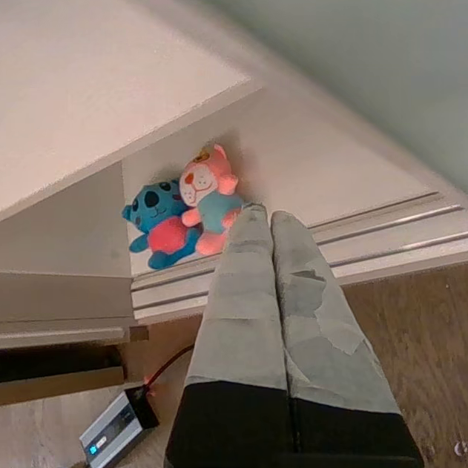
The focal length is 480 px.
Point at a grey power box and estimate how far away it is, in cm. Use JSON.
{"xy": [127, 420], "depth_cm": 108.5}
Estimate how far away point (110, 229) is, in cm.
103.5
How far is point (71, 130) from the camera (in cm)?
45.7
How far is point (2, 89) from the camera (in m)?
0.55
